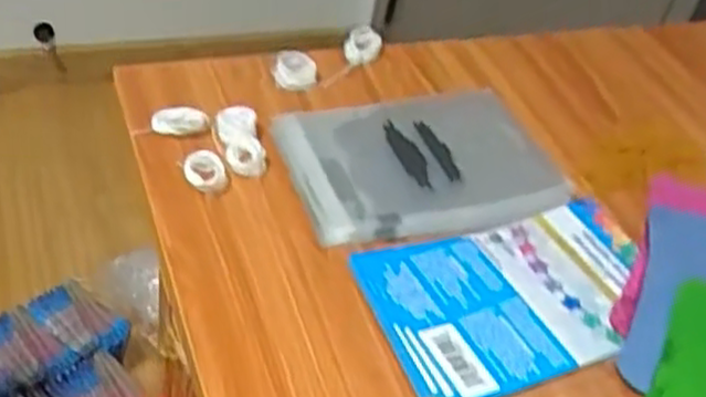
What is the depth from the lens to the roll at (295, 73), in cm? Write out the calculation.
Edge pixels: (272, 71), (318, 71)
True span parallel to the image plane: about 3.6 cm
Span in the image = 318 - 272 = 46 px
Focal length: about 830 px
Depth = focal length * true span / span in the image = 830 * 3.6 / 46 = 65.0 cm
